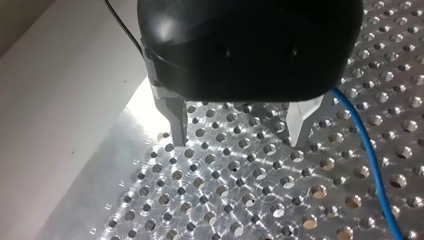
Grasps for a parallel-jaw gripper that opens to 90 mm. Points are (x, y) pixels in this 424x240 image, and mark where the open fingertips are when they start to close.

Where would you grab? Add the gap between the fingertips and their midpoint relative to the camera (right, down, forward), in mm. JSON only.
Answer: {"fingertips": [[330, 120], [374, 146]], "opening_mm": 33, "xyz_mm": [88, 2, 199]}

